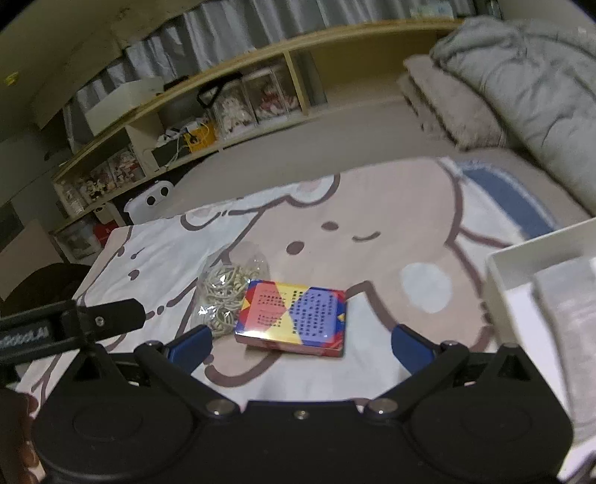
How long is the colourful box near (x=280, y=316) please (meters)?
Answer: 0.088 meters, roughly.
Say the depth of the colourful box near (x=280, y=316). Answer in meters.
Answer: Maybe 0.226 meters.
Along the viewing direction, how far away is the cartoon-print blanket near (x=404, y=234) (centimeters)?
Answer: I'd say 29.7 centimeters.
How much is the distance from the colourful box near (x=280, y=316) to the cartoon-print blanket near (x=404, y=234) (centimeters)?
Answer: I'd say 16.8 centimeters.
